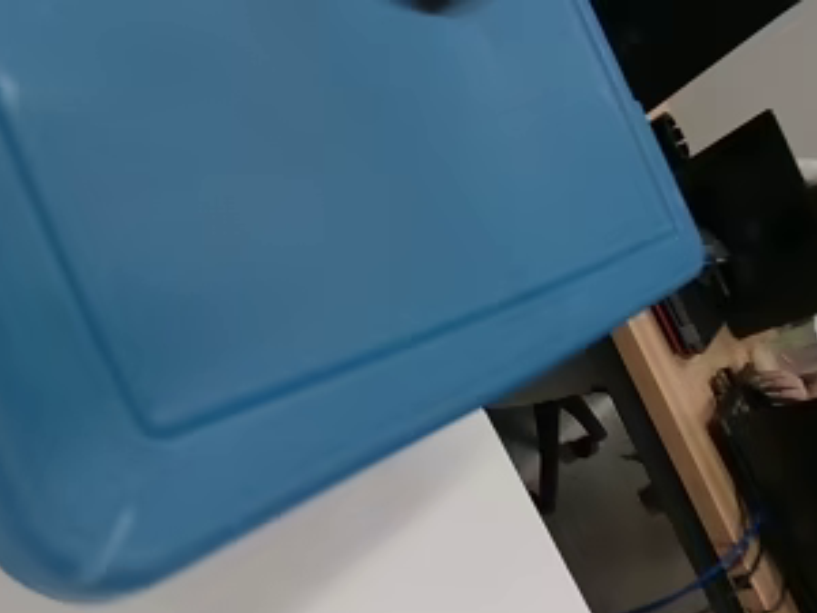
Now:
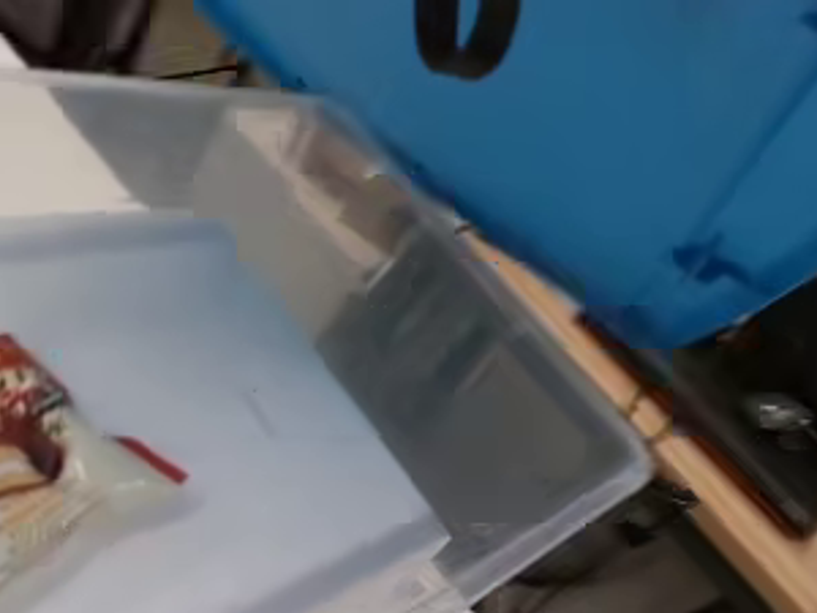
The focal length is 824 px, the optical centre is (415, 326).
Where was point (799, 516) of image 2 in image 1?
[693, 341]
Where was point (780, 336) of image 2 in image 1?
[720, 181]
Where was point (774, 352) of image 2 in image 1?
[710, 195]
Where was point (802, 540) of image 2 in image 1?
[685, 358]
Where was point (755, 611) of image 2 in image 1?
[633, 407]
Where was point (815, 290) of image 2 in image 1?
[766, 147]
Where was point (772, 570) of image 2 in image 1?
[658, 378]
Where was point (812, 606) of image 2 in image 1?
[681, 412]
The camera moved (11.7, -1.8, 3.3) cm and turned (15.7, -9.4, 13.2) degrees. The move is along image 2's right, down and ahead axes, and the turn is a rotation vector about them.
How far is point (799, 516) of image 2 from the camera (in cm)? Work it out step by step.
Same point in image 1: (693, 341)
Lens distortion: small
With the camera's turn undone = (693, 341) rotated by (-15.7, 9.4, -13.2) degrees = (889, 493)
Parallax in x = 889 - 799 = 90 px
Pixels from centre = 889 - 415 = 474 px
Depth = (focal length * move right - pixels from centre * move ahead) / parallax = (824 * 11.7 - 474 * 3.3) / 90 = (9640.8 - 1564.2) / 90 = 8076.6 / 90 = 89.7 cm
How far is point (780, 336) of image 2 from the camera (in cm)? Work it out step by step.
Same point in image 1: (720, 181)
Lens distortion: small
With the camera's turn undone = (720, 181) rotated by (-15.7, 9.4, -13.2) degrees = (857, 319)
Parallax in x = 857 - 780 = 77 px
Pixels from centre = 857 - 415 = 442 px
Depth = (focal length * move right - pixels from centre * move ahead) / parallax = (824 * 11.7 - 442 * 3.3) / 77 = (9640.8 - 1458.6) / 77 = 8182.2 / 77 = 106.3 cm
